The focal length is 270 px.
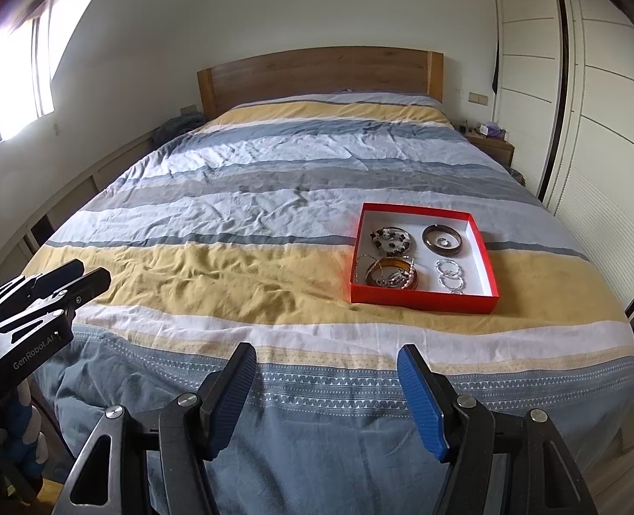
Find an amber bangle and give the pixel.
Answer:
(391, 273)

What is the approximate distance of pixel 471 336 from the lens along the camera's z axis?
27.8 cm

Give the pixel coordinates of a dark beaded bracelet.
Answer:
[391,239]

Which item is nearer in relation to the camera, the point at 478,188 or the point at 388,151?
the point at 478,188

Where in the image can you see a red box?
(422, 302)

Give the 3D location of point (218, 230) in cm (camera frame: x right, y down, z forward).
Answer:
(-19.9, -5.5, 50.8)

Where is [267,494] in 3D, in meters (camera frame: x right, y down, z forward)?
(-0.049, 0.213, 0.166)

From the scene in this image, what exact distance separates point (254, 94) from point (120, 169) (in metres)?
1.163

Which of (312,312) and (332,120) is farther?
(332,120)

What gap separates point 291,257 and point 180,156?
1024mm

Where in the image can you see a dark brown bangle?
(444,241)

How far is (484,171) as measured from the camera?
0.698m

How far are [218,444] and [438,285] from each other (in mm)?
366

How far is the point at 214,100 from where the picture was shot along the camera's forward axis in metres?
1.791

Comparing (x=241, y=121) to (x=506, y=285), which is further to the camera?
(x=241, y=121)

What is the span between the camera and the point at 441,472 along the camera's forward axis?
0.165 meters

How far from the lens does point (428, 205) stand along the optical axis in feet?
1.696

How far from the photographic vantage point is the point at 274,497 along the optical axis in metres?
0.164

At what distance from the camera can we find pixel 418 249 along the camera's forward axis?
0.423 metres

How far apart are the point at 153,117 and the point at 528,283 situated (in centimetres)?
256.0

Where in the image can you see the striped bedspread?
[243, 227]

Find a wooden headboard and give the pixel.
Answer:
(316, 73)

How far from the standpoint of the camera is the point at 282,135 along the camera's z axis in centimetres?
109.3
